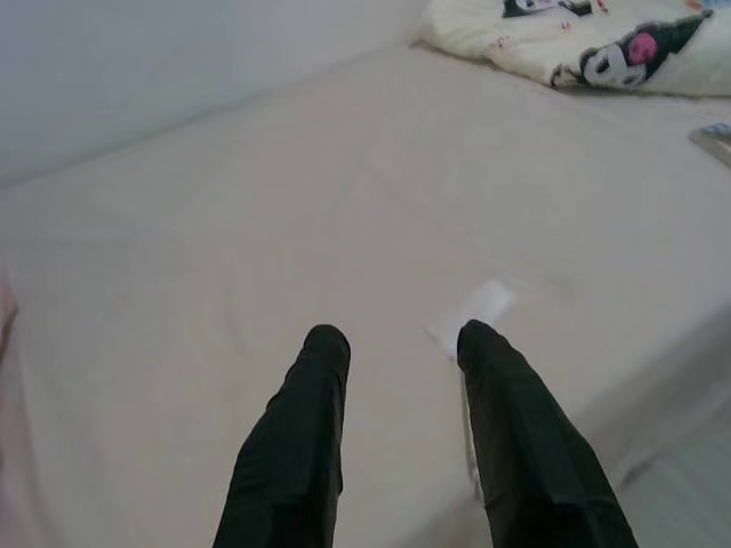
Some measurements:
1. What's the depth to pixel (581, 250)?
54.4 centimetres.
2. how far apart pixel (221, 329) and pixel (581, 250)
42.6 centimetres.
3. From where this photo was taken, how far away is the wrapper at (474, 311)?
50.2 centimetres.
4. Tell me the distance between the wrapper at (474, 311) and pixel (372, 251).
15.2 centimetres.
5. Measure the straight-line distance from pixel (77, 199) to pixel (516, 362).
89.8 centimetres.
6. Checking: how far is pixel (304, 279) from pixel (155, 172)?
42.4 centimetres.
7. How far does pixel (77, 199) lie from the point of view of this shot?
79.7 centimetres.
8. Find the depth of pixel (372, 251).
58.5 centimetres.
